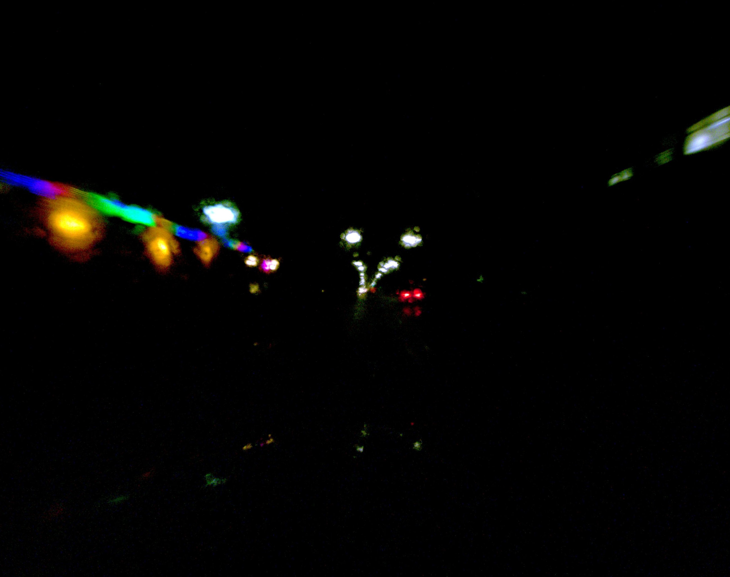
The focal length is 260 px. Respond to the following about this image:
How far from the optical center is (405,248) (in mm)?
64585

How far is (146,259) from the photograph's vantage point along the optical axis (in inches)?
487

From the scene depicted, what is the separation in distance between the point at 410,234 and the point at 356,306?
14.4 meters

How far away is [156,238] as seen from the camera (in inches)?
504

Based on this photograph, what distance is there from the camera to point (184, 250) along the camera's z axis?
49.6ft

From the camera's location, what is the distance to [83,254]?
9.50 meters

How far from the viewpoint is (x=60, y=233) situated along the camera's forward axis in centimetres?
878

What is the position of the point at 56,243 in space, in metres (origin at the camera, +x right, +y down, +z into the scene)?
(-10.46, -1.62, 8.65)

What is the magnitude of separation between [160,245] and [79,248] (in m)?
3.73

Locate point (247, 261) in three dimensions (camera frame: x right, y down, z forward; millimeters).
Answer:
(-8351, -2065, 17999)

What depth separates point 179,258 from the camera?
14549 mm

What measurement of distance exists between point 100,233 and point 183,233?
15.5 ft

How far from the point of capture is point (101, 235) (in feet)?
33.7

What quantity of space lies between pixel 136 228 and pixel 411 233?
27529 millimetres

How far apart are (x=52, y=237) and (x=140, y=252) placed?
3566mm

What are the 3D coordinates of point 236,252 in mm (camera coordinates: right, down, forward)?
(-10025, -3041, 19781)

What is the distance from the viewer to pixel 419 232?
33175 mm

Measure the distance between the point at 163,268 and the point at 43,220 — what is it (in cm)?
501
